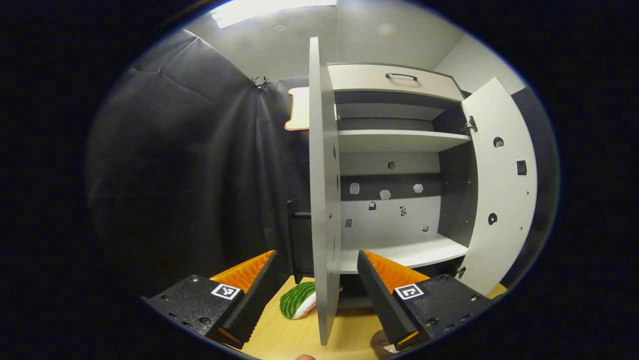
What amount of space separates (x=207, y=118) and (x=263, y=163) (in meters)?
0.405

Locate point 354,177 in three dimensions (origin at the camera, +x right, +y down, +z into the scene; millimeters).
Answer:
(141, -20, 654)

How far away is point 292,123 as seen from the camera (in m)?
0.767

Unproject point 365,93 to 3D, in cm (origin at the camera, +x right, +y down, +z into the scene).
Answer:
(14.1, -31.2, 41.2)

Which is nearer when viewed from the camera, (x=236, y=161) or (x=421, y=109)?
(x=421, y=109)

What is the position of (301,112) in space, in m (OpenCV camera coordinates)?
(-0.098, -0.414, 0.759)

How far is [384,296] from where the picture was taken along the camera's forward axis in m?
0.066

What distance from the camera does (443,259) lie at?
0.337m

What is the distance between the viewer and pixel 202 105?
0.408 m

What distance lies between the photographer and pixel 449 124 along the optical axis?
0.437m

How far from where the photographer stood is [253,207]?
72.5 centimetres

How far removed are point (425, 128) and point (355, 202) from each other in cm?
51.2

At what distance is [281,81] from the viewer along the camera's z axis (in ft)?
2.644

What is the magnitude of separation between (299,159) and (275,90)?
0.542 m

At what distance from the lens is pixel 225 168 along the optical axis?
56.3 cm

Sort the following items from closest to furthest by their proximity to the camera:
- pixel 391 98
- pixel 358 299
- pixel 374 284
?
1. pixel 374 284
2. pixel 391 98
3. pixel 358 299

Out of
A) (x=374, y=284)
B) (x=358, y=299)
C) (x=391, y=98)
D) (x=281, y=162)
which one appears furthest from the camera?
(x=281, y=162)

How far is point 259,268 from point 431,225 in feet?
2.471

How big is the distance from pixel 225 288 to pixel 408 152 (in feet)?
2.414

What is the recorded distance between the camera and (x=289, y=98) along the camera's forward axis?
79.2 cm

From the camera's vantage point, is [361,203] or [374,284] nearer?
[374,284]

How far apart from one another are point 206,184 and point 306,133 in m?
0.538
